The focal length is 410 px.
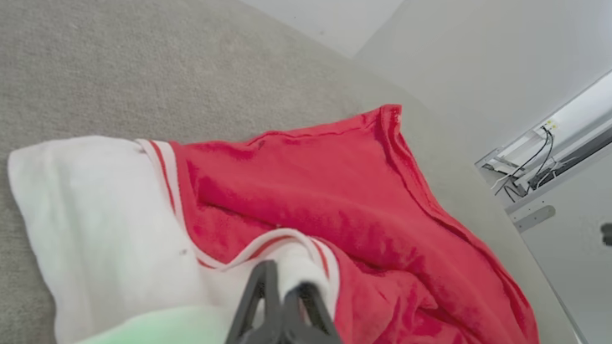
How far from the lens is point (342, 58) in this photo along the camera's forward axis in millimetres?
459

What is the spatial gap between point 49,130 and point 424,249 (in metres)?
0.22

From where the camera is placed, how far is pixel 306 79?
1.205 ft

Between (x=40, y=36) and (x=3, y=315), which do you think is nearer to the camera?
(x=3, y=315)

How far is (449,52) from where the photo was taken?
914mm

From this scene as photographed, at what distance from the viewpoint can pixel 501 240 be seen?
1.531 feet

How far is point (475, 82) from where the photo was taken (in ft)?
3.37

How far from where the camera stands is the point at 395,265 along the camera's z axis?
261 millimetres

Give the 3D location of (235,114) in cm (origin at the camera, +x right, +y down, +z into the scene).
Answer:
(-4.6, -3.8, 27.0)

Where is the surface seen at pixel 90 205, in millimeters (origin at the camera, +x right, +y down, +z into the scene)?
(-78, 12, 145)

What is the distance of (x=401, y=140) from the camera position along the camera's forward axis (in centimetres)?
40.1

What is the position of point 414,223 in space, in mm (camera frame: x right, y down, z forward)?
(83, 39, 322)

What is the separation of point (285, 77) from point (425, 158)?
0.19m

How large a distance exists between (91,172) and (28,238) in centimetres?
3.4

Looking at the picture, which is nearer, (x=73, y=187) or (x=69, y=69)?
(x=73, y=187)

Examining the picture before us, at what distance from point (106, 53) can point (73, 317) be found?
152 millimetres

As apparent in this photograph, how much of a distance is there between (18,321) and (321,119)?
0.833 feet

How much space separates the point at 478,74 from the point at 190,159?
3.128ft

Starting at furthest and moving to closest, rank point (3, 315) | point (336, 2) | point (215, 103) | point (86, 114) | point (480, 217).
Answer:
point (336, 2), point (480, 217), point (215, 103), point (86, 114), point (3, 315)

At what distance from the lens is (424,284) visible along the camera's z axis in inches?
10.53

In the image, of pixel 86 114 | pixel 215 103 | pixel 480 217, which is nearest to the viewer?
pixel 86 114

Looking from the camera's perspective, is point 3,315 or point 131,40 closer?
point 3,315

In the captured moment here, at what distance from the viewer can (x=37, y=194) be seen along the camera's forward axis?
0.15 metres
